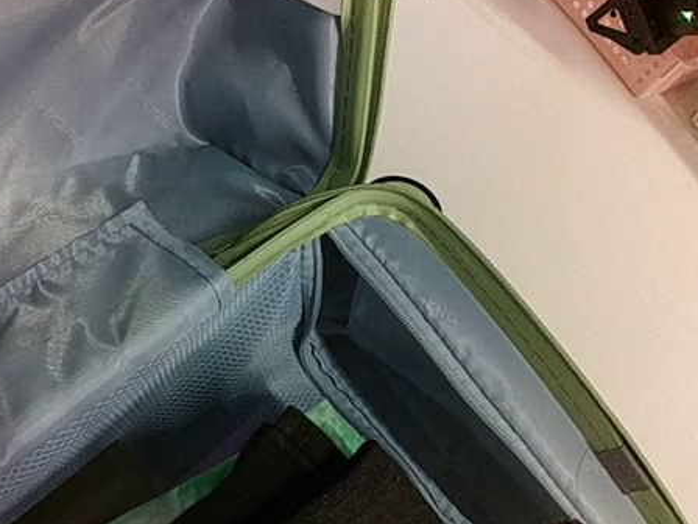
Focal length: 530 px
Need depth of point <78, 226> from the camera. Measure in cm. Its depth is about 25.7 cm.
What's the range from the camera to point <684, 334>? Measure in cm. Around 42.4 cm.
depth from camera for point <117, 457>
Measure in cm. The camera is 25.4 cm from point <117, 457>.
